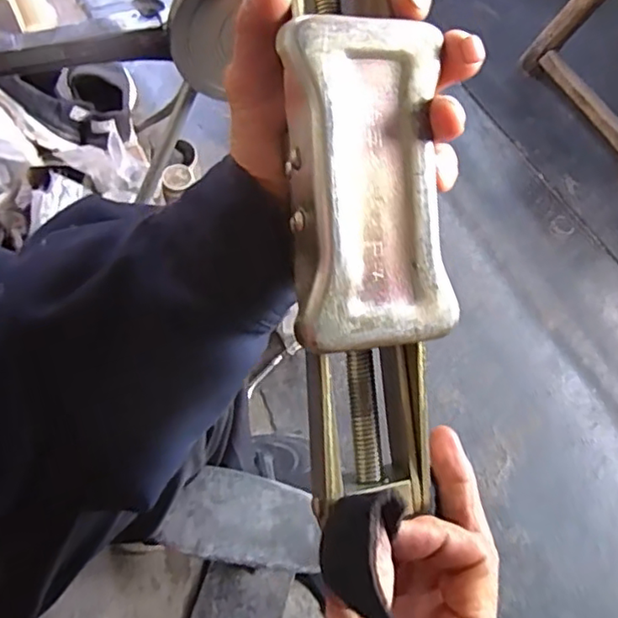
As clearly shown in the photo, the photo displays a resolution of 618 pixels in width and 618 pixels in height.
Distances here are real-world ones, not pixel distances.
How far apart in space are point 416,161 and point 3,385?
0.197 m

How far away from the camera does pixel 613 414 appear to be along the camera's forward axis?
863 mm

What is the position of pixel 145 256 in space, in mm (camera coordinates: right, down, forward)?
(-73, -27, 285)

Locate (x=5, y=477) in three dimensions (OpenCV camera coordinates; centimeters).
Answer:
(-12.8, 6.8, 28.9)

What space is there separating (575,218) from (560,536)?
1.613ft

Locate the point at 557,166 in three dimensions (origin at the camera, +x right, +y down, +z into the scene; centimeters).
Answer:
(44.2, -25.6, 101.5)

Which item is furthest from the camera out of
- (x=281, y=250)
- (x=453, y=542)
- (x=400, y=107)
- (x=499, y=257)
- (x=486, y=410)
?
(x=499, y=257)

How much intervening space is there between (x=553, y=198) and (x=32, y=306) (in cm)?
91.3

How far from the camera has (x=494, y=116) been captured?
1035 mm

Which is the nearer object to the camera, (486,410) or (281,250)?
(281,250)

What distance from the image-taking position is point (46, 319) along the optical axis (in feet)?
0.905

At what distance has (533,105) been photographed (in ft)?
3.464

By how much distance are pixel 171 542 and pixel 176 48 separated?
0.396m

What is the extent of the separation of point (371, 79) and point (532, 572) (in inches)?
29.03

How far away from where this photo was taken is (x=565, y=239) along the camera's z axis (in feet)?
3.164

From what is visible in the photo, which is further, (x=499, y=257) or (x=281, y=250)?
(x=499, y=257)

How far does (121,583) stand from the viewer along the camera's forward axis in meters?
0.734

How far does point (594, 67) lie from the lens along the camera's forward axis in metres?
1.103

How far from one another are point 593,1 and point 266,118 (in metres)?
0.969

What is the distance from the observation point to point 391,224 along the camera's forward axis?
22.5 centimetres

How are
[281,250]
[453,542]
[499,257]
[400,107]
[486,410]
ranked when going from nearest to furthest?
1. [400,107]
2. [453,542]
3. [281,250]
4. [486,410]
5. [499,257]

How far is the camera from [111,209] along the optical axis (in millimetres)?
312
